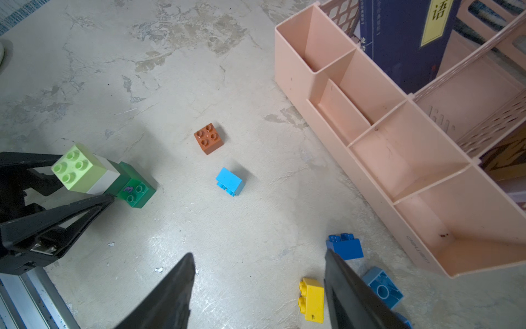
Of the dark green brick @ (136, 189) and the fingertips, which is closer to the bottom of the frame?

The fingertips.

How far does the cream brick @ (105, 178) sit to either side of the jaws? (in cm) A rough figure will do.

Left: 18 centimetres.

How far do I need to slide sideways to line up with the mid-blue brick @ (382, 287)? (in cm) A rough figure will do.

Right: 14 centimetres.

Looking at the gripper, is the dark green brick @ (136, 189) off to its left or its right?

Left.

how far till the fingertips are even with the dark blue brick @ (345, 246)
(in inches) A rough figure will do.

4 inches.

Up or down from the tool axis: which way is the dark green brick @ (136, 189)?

Down.

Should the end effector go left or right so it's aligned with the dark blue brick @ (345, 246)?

Right.

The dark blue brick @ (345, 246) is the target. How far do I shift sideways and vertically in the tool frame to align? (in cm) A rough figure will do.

Right: 10 centimetres; down: 9 centimetres.

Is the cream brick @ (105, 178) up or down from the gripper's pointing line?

Down.

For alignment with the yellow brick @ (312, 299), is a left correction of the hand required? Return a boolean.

False

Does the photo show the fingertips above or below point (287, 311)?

Above.

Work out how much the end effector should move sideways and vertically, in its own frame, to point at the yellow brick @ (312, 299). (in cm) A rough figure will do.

Right: 6 centimetres; down: 13 centimetres.

